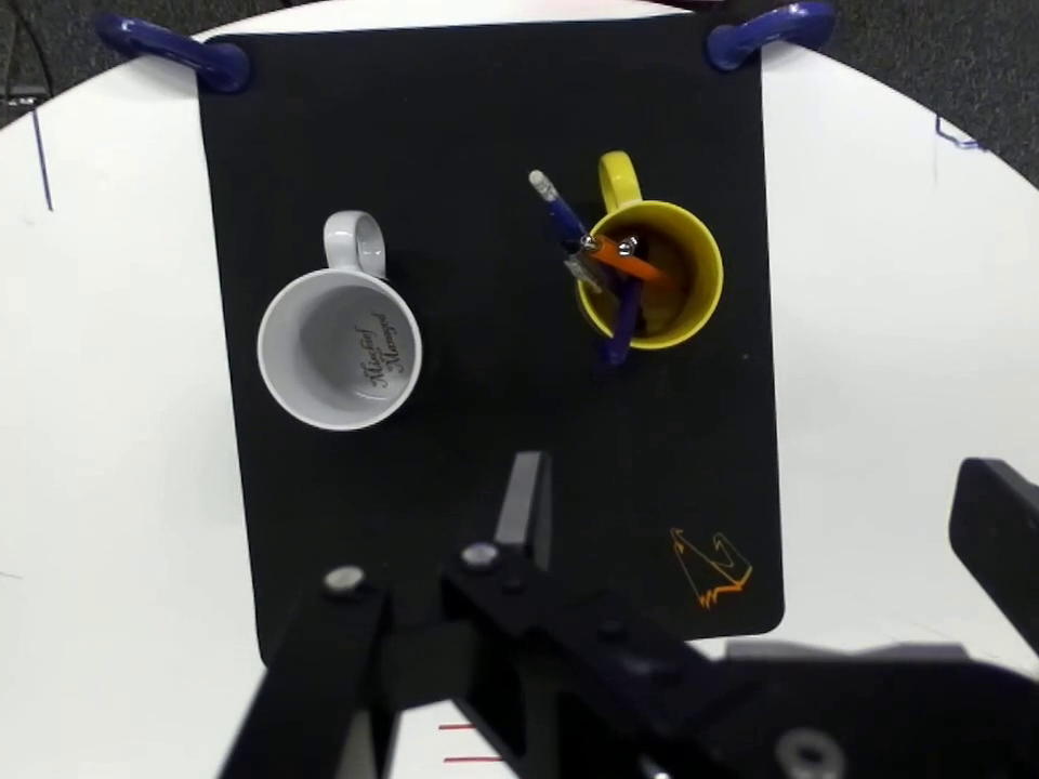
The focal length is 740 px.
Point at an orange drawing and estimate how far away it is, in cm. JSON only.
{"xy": [718, 575], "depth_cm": 52.8}
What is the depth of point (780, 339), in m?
0.518
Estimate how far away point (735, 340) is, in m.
0.515
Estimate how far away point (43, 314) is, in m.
0.489
